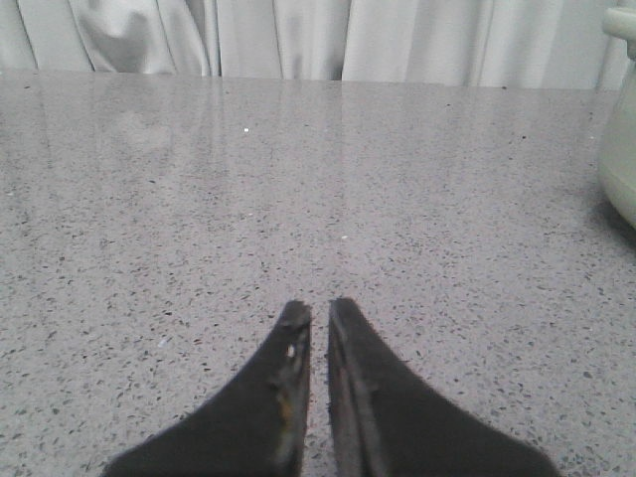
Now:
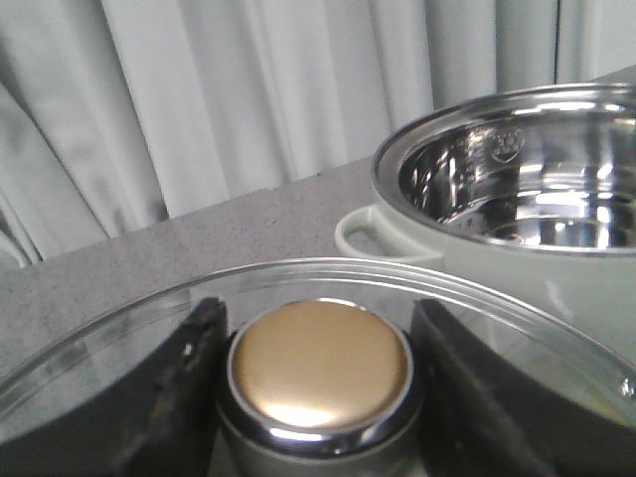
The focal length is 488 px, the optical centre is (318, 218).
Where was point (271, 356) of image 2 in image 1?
out of view
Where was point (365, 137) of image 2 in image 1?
[569, 66]
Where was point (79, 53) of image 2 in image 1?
out of view
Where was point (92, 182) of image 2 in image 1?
[289, 16]
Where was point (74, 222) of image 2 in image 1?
[260, 48]
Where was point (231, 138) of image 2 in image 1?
[431, 17]
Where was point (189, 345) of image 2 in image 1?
on the gripper
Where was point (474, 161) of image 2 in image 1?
out of view
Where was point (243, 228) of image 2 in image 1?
[414, 102]
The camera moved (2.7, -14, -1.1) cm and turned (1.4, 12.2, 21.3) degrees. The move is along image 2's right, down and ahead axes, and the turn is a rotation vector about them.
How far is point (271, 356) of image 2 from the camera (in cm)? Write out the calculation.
In image 1: out of view, so can't triangulate
Depth by eye ≈ 9.8 cm
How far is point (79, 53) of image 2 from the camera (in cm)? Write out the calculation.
In image 1: out of view, so can't triangulate
Depth by eye ≈ 53.1 cm
